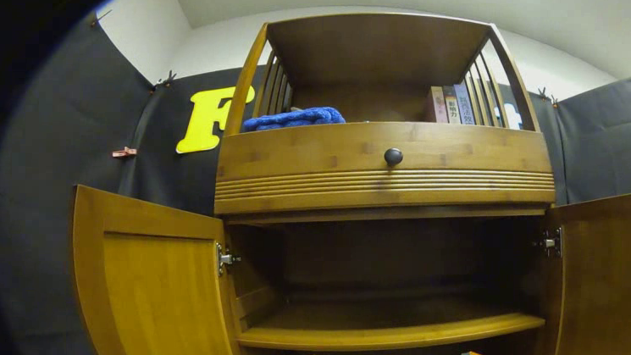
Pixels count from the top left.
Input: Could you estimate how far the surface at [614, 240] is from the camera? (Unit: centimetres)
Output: 16.9 cm
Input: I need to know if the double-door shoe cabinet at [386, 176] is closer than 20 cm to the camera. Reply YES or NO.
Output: NO
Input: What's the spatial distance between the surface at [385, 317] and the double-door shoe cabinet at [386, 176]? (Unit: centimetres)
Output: 33.1 cm
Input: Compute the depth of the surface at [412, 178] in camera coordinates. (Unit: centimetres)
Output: 38.3 cm
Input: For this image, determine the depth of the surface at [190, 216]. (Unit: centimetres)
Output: 32.9 cm
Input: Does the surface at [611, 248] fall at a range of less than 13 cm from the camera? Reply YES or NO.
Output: NO
